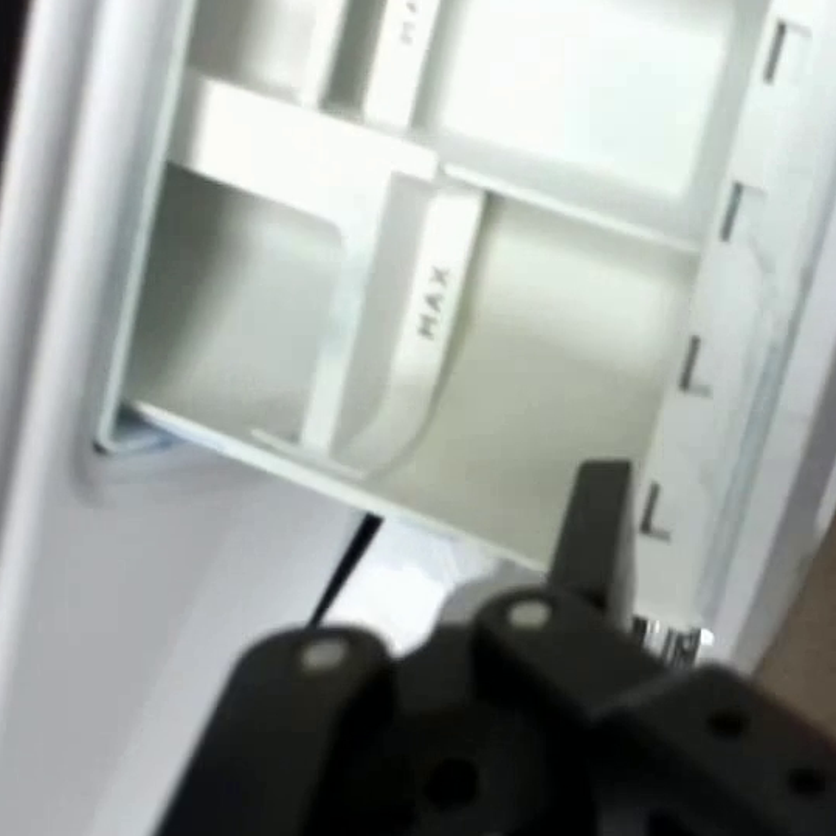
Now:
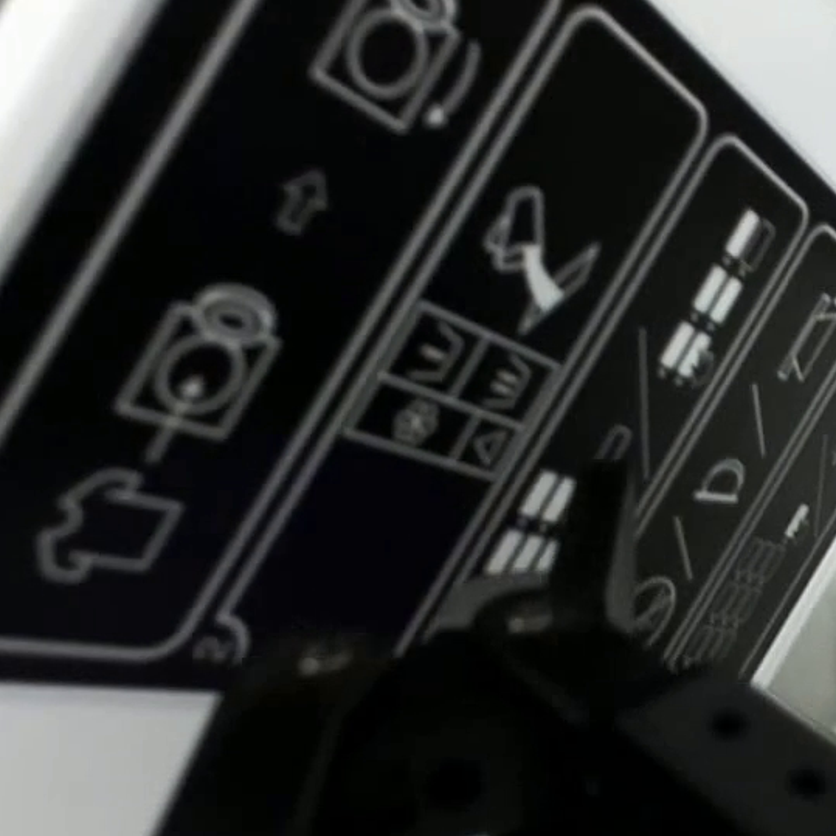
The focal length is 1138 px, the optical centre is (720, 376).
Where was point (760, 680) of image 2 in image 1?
[10, 389]
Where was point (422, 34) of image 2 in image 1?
out of view
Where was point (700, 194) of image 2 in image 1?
out of view
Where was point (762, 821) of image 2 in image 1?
on the gripper
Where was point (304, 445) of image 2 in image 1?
out of view
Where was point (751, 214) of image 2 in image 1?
out of view
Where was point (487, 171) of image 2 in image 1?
out of view
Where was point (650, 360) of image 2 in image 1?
out of view
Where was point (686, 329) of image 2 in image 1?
out of view
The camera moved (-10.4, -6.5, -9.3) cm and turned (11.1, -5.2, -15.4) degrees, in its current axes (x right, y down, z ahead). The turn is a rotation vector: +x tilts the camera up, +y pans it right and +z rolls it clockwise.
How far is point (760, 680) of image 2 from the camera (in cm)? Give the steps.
Match in image 1: (10, 389)
Lens distortion: small
With the camera's turn undone = (10, 389) rotated by (-11.1, 5.2, 15.4) degrees = (134, 435)
Disparity in x = 134 − 760 = -626 px
Pixels from centre = 134 − 720 = -586 px
Depth = (focal length × move right − pixels from centre × move ahead) ÷ disparity = (1138 × (-10.4) − (-586) × (-9.3)) ÷ (-626) = (-11835.2 − 5449.8) ÷ (-626) = -17285 ÷ (-626) = 27.6 cm
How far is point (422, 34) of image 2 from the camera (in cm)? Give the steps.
Match in image 1: out of view, so can't triangulate
Estimated depth ≈ 12.9 cm
